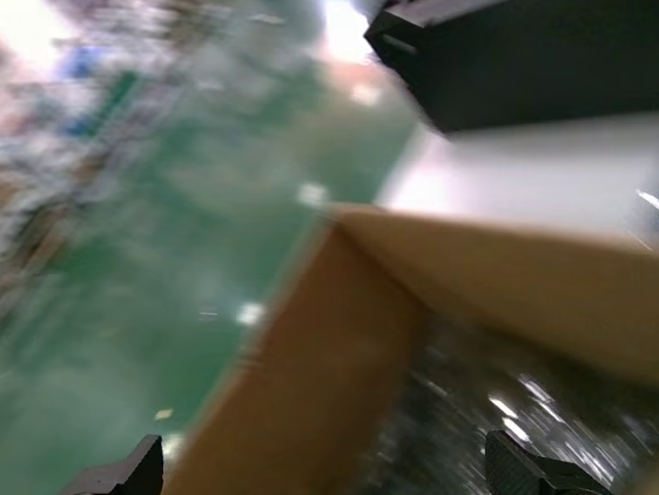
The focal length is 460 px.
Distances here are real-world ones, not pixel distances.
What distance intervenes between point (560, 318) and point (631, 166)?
0.183 metres

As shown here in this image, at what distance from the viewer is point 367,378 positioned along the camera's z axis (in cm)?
34.7

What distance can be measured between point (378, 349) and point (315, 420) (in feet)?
0.230

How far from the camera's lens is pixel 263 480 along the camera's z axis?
304 mm

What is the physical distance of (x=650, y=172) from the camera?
0.348 meters

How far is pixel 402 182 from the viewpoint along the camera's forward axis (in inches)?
21.58

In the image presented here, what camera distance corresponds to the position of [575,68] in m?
0.368

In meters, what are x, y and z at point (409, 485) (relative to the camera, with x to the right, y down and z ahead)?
(0.057, 0.170, 0.329)

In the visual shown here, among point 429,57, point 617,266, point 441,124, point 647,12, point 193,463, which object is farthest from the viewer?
point 441,124

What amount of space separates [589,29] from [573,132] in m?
0.106

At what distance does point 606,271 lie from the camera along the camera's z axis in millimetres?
187

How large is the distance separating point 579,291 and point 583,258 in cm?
3.3

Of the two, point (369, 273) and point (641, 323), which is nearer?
point (641, 323)

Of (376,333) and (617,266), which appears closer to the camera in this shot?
(617,266)

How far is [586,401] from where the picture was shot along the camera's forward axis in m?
0.291

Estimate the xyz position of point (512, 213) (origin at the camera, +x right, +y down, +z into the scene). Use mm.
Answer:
(161, -30, 414)

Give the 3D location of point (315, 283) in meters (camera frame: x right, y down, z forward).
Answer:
(-0.010, 0.024, 0.304)

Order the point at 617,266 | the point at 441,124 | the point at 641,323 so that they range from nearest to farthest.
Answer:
1. the point at 617,266
2. the point at 641,323
3. the point at 441,124

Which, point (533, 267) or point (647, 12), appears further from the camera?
point (647, 12)

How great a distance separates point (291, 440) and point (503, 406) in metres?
0.148

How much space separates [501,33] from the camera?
1.220 ft

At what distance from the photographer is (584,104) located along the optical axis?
1.293ft

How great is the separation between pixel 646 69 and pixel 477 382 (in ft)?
0.835
